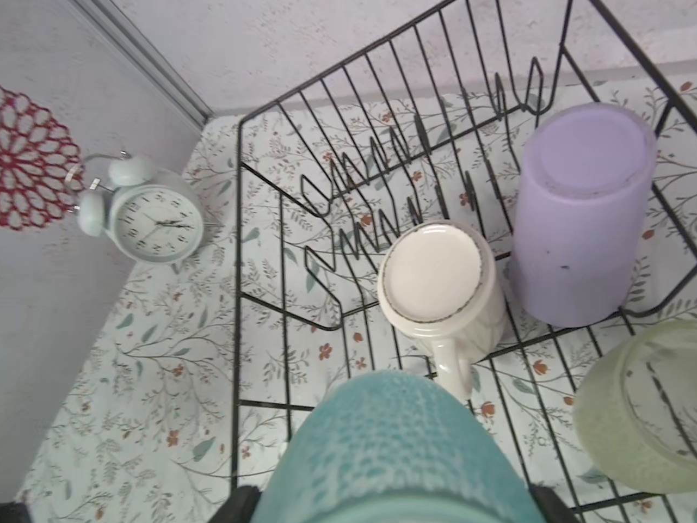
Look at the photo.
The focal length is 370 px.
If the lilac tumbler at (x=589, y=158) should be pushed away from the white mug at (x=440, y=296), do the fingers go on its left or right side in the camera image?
left
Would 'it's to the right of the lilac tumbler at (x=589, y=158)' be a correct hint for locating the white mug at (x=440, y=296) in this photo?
no
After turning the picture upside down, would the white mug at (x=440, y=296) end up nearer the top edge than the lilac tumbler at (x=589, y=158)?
yes
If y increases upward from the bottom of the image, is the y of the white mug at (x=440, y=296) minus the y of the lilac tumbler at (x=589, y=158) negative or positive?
negative
